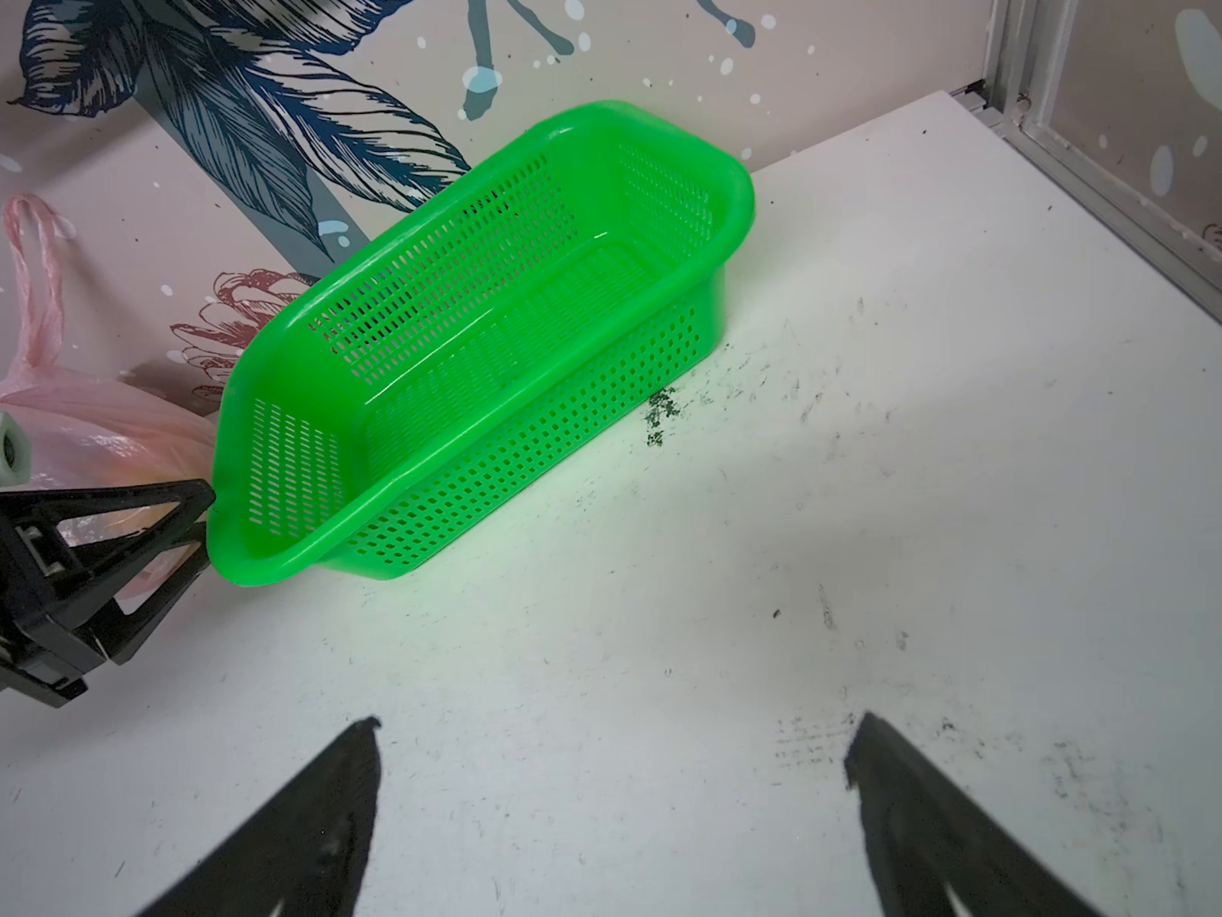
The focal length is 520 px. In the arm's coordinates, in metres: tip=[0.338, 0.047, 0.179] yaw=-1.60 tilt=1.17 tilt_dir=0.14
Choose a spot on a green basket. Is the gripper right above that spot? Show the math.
Green basket: at (531, 303)
Spot straight below the gripper: (762, 821)
Gap right in the picture ≈ -0.139 m
Gap up in the picture ≈ 0.375 m
Picture right, in the arm's axes = (cos(yaw), sin(yaw)) = (cos(-1.60), sin(-1.60)) = (-0.029, -1.000)
Picture up, in the arm's axes = (-sin(yaw), cos(yaw)) = (1.000, -0.029)
Move = gap right × picture right + gap up × picture up = -0.139 × (-0.029, -1.000) + 0.375 × (1.000, -0.029) = (0.379, 0.128) m
Goal = tip + move = (0.338, 0.047) + (0.379, 0.128) = (0.717, 0.175) m
Distance to move = √(0.379² + 0.128²) = 0.400 m
Lined up (within 0.02 m)? 0.400 ≥ 0.02, so no
